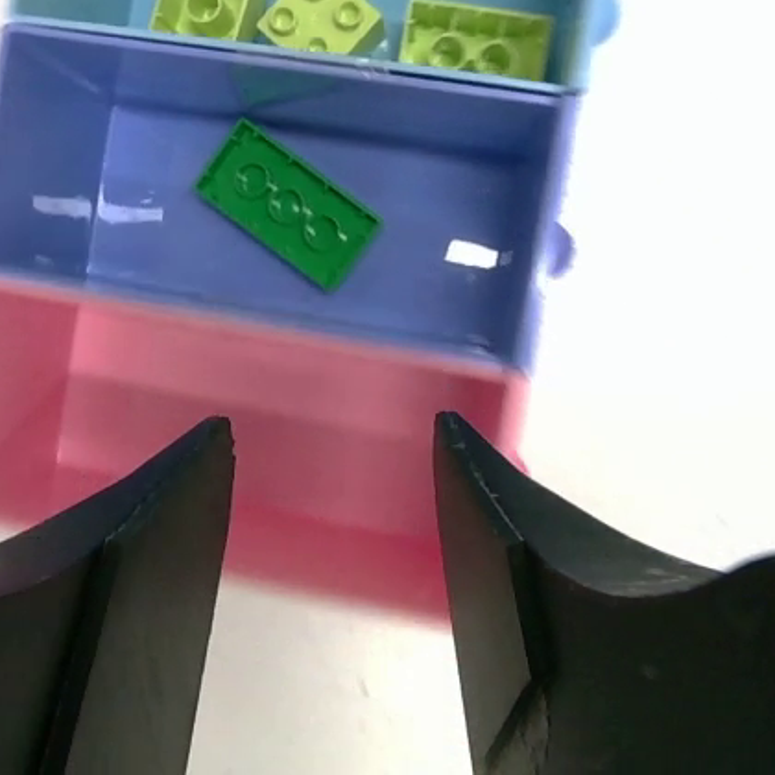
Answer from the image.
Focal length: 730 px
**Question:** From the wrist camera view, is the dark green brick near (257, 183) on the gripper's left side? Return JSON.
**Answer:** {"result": true}

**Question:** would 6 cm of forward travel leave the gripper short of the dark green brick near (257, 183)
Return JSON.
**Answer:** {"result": true}

